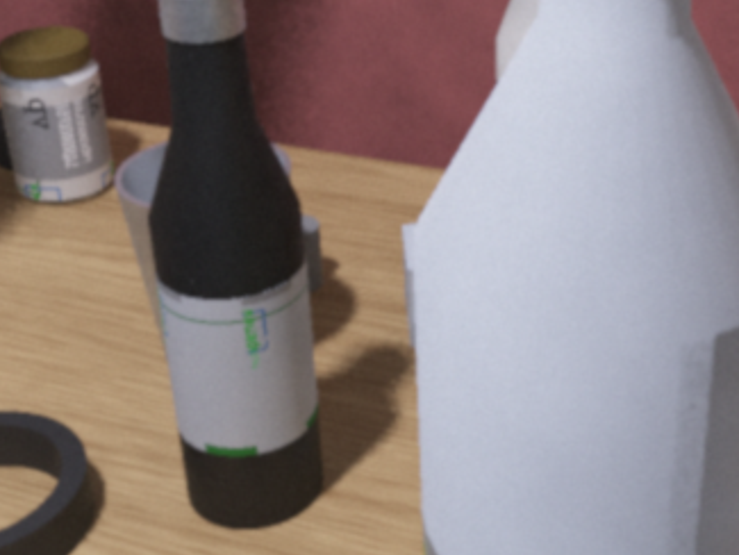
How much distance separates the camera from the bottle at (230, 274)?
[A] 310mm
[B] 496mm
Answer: [B] 496mm
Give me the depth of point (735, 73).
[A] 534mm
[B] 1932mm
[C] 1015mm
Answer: [C] 1015mm
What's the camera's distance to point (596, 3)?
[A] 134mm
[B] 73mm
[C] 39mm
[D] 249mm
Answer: [D] 249mm
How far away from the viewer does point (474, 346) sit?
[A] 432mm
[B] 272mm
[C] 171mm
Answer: [B] 272mm
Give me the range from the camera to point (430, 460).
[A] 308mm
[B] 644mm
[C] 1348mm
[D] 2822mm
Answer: [A] 308mm
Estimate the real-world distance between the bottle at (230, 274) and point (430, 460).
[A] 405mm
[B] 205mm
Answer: [B] 205mm
